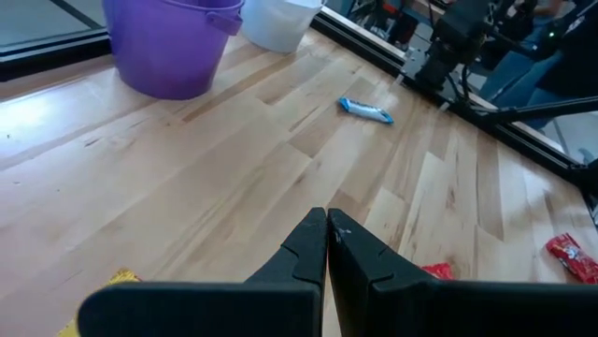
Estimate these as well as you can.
Pick the farther one: the surface at x=34, y=306 or the surface at x=161, y=208. Format: JSON
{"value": "surface at x=161, y=208"}

I need to know which is nearer the camera, the surface at x=156, y=98 or the surface at x=325, y=247. Format: JSON
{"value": "surface at x=325, y=247"}

Could you estimate how far the surface at x=206, y=115 is from the camera, in cm? Format: JSON
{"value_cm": 35.3}

Is the surface at x=221, y=224 farther from the camera than the surface at x=440, y=139, or is it the other way around? Format: JSON
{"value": "surface at x=440, y=139"}

I'm wondering how far the surface at x=440, y=139 is from the surface at x=156, y=98. In cm, please. Format: JSON
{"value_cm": 44.7}

